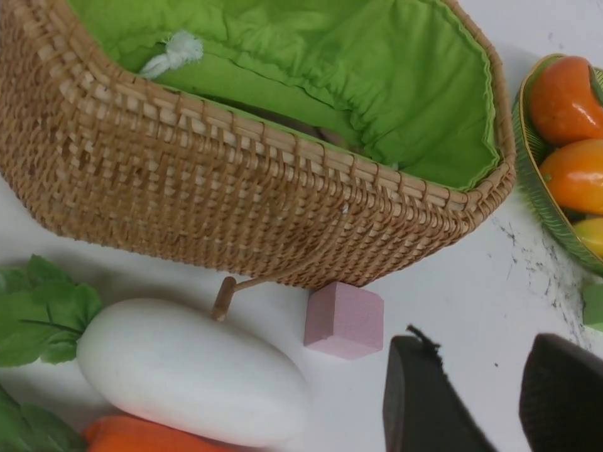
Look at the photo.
Query: Is the pink cube's width under 0.02 m? Format: JSON
Result: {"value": false}
Query: distance camera the pink cube
Answer in m. Format: JSON
Result: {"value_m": 0.345}
